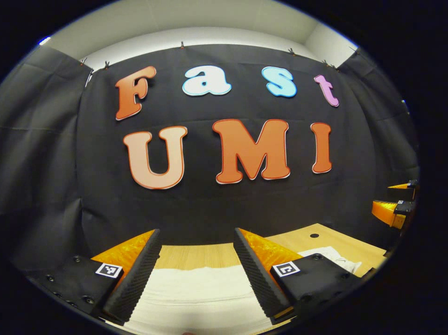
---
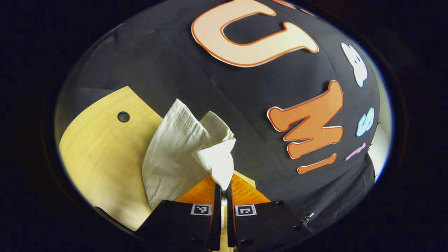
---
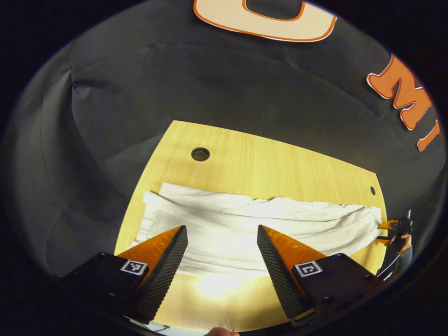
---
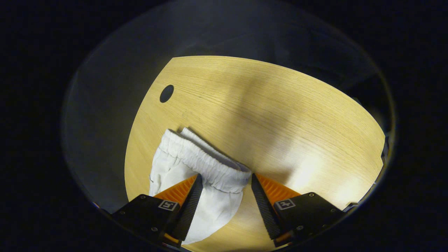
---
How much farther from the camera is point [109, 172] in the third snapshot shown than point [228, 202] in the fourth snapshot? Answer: 347 mm
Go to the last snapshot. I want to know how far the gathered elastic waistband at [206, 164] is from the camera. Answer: 150 mm
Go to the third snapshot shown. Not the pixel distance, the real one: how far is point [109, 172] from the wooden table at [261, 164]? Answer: 584 mm
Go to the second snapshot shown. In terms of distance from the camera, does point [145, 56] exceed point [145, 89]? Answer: no
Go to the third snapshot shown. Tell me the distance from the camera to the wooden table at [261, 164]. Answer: 462 mm
